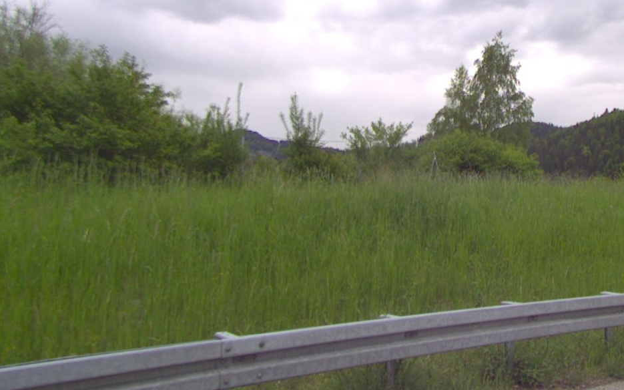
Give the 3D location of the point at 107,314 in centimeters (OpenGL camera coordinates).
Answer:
(-187, -108, -662)

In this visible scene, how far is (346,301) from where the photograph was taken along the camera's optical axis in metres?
7.61

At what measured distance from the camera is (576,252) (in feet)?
32.1

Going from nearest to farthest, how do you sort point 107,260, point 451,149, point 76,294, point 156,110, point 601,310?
point 601,310 → point 76,294 → point 107,260 → point 156,110 → point 451,149

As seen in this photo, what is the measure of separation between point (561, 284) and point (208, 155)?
28.0 ft

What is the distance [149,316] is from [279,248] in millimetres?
2114

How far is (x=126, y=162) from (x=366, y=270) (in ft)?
22.5

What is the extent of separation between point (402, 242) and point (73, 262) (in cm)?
408

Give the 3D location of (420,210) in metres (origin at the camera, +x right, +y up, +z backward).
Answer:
(1.67, -0.23, -10.01)

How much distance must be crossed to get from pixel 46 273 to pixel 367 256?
3.57 m

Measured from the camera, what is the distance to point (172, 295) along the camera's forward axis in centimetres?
697

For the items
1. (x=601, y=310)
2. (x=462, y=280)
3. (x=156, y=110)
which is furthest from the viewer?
(x=156, y=110)

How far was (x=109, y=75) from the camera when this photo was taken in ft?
43.5

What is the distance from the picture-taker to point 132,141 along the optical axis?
13.5m

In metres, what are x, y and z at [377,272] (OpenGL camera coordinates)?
(0.81, -0.91, -8.09)

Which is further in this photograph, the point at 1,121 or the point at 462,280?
the point at 1,121

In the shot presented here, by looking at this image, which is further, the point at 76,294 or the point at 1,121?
the point at 1,121

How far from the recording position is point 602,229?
1143 centimetres

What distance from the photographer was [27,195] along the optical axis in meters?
10.0

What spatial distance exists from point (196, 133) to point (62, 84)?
12.1ft

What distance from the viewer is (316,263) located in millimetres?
8338

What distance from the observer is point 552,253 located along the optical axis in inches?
390

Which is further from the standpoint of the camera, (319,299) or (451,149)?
(451,149)
